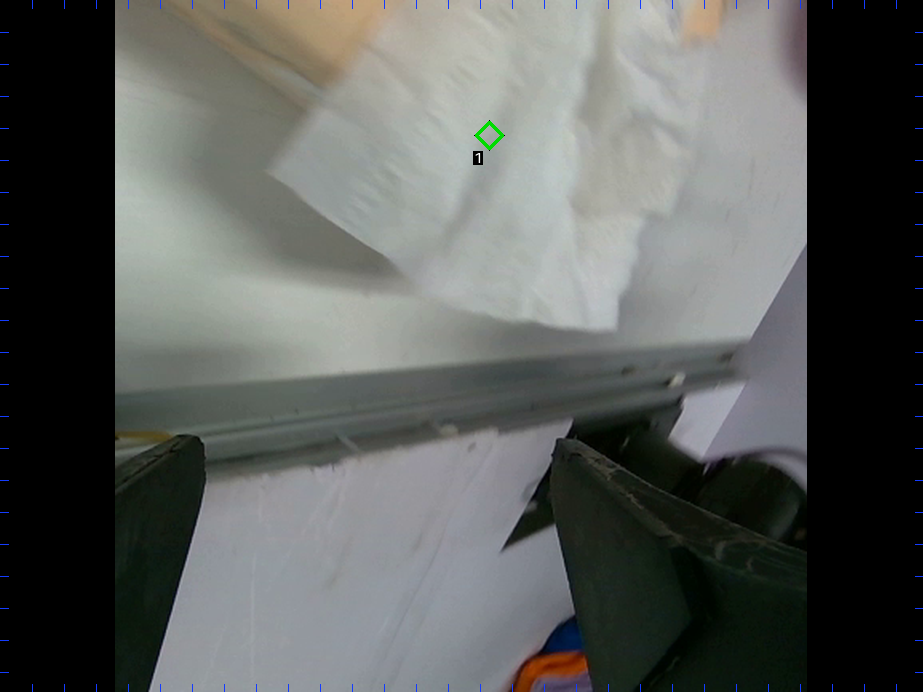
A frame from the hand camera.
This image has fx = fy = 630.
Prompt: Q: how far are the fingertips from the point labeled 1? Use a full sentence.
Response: The gap between the jaw tips and the point labeled 1 is about 7.4 cm.

